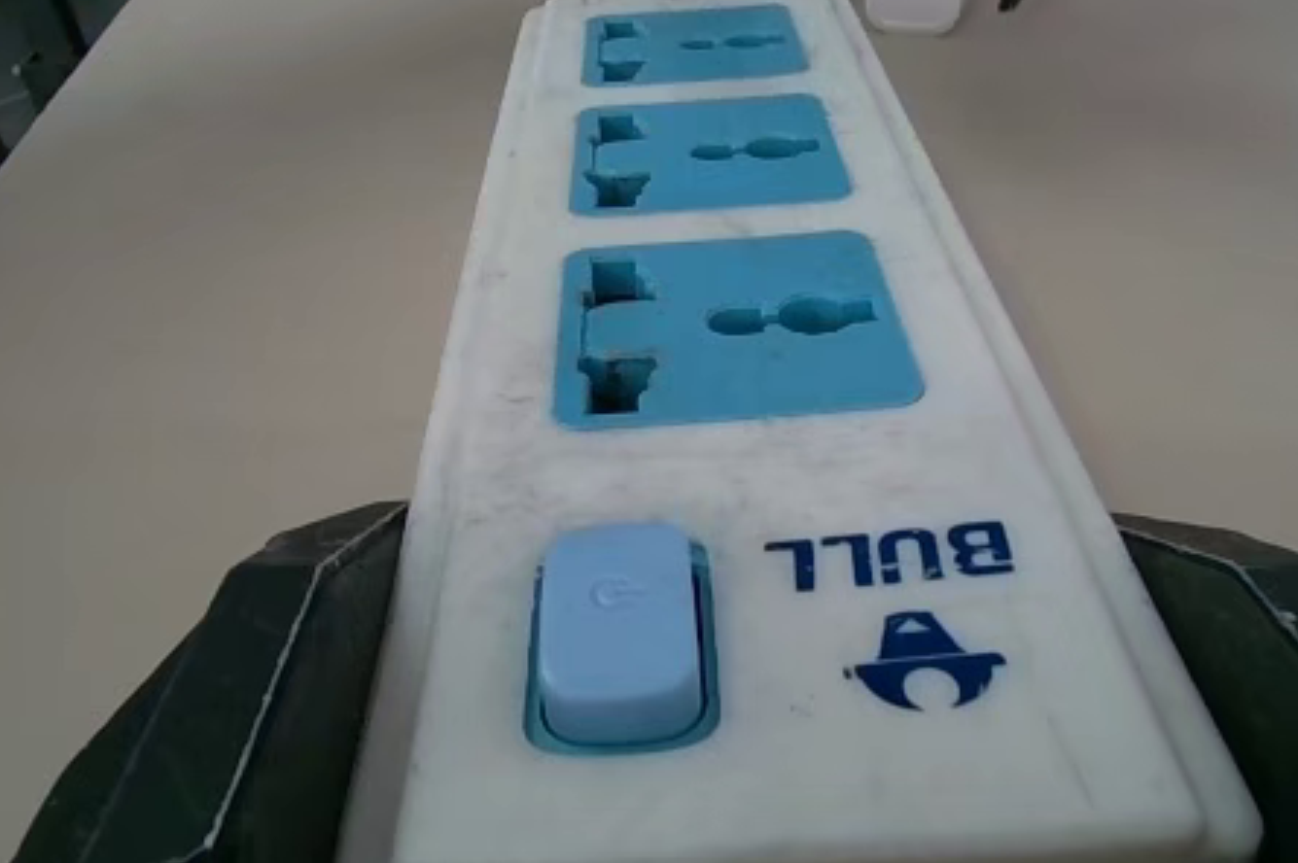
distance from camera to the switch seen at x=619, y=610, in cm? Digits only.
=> 7.6
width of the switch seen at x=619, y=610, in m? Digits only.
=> 0.010
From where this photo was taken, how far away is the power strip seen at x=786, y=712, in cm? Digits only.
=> 7.3
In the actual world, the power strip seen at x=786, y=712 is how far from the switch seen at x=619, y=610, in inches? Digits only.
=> 0.5
